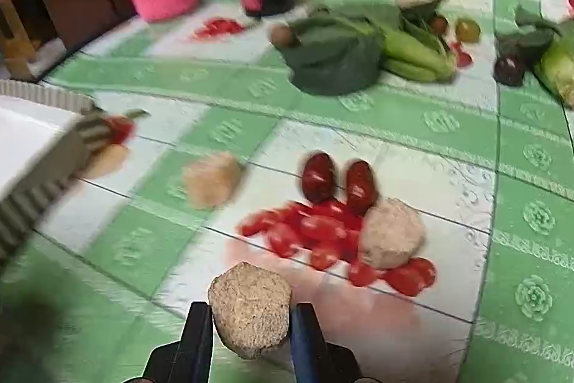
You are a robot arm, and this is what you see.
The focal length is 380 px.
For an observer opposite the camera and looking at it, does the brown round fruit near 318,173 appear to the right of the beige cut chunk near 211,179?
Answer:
no
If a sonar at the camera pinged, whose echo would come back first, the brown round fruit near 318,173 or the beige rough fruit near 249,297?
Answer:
the beige rough fruit
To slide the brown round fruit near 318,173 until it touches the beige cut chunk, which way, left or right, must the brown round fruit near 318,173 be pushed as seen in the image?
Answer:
left
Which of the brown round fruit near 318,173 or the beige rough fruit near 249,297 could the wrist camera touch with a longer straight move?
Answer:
the brown round fruit
